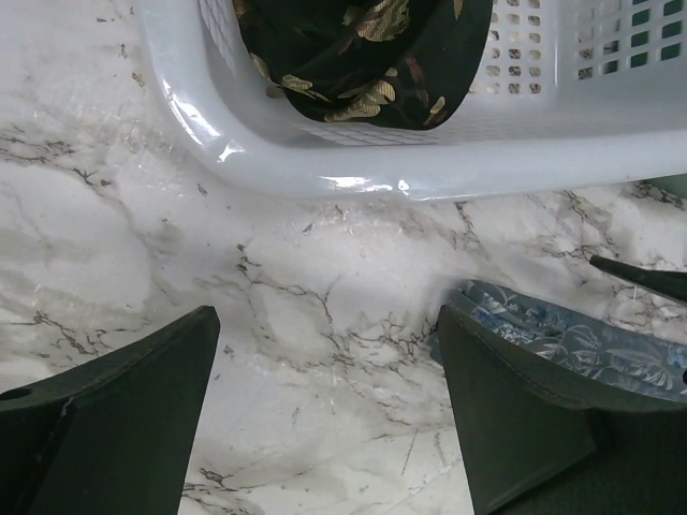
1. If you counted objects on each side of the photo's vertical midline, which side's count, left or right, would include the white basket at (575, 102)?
Right.
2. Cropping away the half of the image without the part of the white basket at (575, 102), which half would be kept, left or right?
Right.
